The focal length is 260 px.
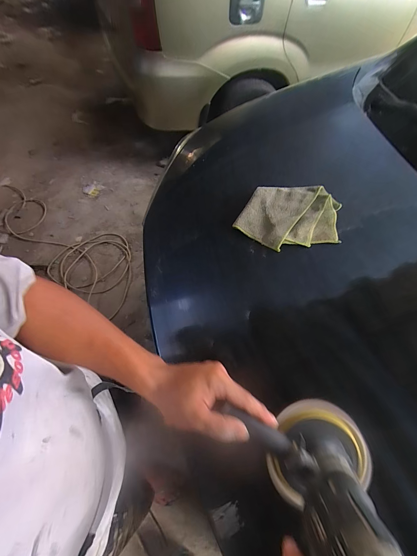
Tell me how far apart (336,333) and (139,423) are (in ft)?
3.44

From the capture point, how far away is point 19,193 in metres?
1.79

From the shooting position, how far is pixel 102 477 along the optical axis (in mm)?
333

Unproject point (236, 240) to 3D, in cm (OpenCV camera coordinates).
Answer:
(6.2, -8.3, 57.7)

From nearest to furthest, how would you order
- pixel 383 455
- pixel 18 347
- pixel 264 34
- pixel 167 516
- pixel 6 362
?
pixel 6 362, pixel 18 347, pixel 383 455, pixel 167 516, pixel 264 34

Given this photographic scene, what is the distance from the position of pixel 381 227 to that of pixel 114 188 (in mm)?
1896

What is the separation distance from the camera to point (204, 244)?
605 mm

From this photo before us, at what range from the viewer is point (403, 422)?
0.45 m

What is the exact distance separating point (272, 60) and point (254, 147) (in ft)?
3.94

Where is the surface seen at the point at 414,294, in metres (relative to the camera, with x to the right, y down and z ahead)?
(0.361, 0.029, 0.452)

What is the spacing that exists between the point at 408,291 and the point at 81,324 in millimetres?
538

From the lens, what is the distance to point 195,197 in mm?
691

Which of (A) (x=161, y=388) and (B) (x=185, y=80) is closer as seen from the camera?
(A) (x=161, y=388)

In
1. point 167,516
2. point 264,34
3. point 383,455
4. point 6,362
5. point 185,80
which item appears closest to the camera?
point 6,362

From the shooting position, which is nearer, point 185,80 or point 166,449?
point 166,449

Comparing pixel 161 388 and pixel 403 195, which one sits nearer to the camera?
pixel 161 388

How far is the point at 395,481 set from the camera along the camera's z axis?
42.6cm

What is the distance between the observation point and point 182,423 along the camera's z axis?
1.025 feet

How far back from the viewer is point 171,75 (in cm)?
136.0

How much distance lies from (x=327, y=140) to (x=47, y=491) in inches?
34.05

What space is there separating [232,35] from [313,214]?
3.983 ft

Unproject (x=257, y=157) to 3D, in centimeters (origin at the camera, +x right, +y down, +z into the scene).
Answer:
(13.1, -32.0, 68.5)

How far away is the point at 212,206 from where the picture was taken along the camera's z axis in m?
0.66
